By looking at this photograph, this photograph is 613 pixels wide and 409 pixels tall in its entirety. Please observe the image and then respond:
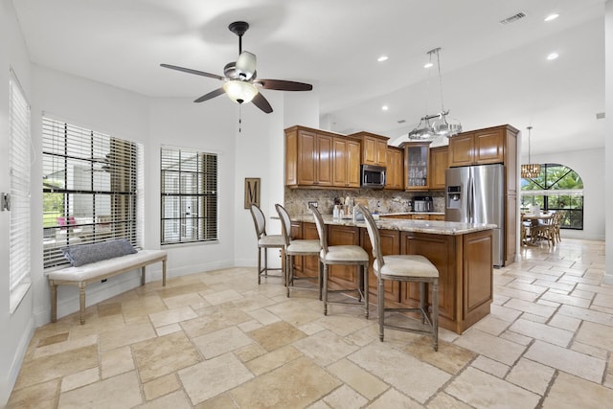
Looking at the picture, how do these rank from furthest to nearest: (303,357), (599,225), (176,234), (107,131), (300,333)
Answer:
1. (599,225)
2. (176,234)
3. (107,131)
4. (300,333)
5. (303,357)

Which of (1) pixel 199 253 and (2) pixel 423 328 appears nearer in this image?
(2) pixel 423 328

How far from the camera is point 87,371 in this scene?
1.98 meters

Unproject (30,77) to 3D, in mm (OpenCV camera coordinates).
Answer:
(-2718, -1253, 2828)

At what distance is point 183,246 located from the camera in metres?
4.53

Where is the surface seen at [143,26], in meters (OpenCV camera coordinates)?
(-1.54, -1.68, 2.71)

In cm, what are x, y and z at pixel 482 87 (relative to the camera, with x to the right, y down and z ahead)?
(317, -211, 519)

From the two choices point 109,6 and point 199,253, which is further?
point 199,253

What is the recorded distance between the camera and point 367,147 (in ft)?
17.5

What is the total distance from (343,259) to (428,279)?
85 centimetres

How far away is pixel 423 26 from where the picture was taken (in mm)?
3150

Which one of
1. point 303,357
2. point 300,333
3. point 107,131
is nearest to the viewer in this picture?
point 303,357

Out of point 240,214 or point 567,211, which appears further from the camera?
point 567,211

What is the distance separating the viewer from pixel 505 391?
1721 millimetres

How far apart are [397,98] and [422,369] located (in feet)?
16.7

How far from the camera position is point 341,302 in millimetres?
3100

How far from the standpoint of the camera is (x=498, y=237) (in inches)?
194

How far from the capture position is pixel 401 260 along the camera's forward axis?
240 centimetres

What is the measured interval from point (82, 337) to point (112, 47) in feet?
9.20

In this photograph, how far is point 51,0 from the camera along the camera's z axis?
2234mm

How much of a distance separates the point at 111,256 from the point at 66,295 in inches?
22.6

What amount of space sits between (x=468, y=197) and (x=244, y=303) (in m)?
4.25

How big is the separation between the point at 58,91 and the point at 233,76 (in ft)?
6.70
